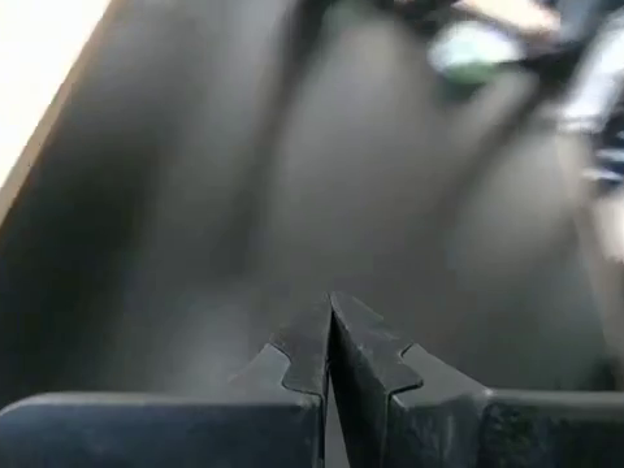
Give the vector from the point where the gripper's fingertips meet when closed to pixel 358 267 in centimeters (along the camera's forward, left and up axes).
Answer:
(22.5, -3.1, -0.6)

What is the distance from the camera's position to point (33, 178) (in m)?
0.289

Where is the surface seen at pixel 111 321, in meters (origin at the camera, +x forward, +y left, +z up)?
(0.257, 0.126, -0.055)

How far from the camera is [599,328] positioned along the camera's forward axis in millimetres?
381

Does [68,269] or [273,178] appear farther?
[273,178]

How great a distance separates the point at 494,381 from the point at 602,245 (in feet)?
0.733

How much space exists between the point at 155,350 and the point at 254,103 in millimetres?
243

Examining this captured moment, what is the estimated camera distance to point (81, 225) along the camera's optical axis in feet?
0.926

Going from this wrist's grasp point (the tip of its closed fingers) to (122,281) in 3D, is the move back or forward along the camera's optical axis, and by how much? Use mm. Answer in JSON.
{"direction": "forward", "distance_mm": 162}

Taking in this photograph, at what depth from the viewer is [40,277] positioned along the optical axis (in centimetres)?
25.7

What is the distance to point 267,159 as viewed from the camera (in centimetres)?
36.4

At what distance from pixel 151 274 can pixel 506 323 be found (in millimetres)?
281

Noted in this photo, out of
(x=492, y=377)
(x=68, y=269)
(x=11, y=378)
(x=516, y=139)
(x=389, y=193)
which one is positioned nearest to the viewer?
(x=11, y=378)

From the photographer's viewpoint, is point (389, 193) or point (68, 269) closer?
point (68, 269)

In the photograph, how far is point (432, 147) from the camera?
0.439 m

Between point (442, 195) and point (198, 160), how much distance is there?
22.8 centimetres

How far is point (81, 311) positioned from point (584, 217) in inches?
18.92

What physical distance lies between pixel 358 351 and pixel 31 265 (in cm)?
26.3

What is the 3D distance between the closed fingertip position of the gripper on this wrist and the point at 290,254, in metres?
0.213

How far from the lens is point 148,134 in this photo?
0.339 meters

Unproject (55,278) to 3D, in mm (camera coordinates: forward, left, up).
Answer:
(259, 164, -29)

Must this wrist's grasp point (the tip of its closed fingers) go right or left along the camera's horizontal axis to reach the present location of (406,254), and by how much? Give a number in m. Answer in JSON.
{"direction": "right", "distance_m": 0.073}

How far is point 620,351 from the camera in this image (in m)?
0.373

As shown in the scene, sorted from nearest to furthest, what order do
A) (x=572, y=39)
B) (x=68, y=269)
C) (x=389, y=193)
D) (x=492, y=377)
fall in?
1. (x=68, y=269)
2. (x=492, y=377)
3. (x=389, y=193)
4. (x=572, y=39)

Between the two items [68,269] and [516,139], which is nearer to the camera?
[68,269]

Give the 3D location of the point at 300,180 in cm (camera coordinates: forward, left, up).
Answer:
(36.3, 1.0, 4.6)

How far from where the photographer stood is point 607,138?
0.649 m
